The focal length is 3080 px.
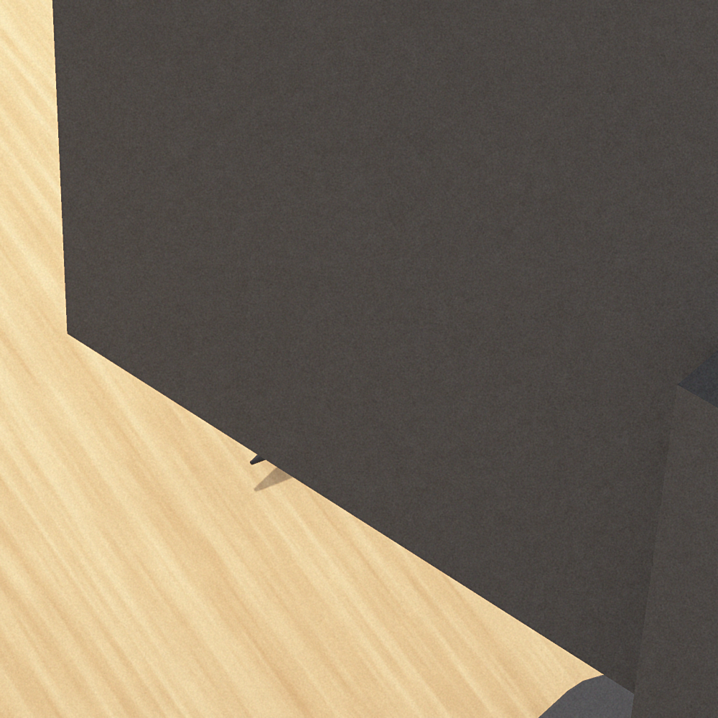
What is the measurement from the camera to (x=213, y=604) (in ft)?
3.897

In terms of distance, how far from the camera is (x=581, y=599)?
1006 millimetres

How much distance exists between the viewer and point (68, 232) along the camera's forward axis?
1.098 metres

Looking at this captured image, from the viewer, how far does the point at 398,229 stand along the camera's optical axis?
97.0 cm

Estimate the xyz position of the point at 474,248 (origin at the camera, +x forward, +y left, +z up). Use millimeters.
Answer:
(949, -36, 34)

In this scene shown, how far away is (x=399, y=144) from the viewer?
0.948 m

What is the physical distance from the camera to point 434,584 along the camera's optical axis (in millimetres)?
1199

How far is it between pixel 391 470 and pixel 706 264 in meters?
0.192

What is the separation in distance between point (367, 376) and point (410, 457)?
0.103 ft

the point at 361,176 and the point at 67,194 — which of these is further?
the point at 67,194

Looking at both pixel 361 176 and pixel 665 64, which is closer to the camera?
pixel 665 64

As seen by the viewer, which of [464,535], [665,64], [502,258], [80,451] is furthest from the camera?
[80,451]

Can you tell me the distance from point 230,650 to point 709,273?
1.152 feet

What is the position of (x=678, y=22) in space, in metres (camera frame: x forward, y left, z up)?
(0.840, -0.087, 0.092)

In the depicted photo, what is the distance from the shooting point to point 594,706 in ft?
3.750

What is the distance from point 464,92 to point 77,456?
38.0cm

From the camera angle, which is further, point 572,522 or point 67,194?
point 67,194

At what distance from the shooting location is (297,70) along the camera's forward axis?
0.962 meters

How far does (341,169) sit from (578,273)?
0.094 metres

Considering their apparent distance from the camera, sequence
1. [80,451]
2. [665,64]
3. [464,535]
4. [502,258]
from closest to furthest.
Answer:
[665,64]
[502,258]
[464,535]
[80,451]

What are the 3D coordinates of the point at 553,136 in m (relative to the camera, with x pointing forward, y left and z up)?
(0.898, -0.057, 0.065)

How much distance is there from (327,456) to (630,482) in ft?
0.464

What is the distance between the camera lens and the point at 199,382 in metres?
1.091
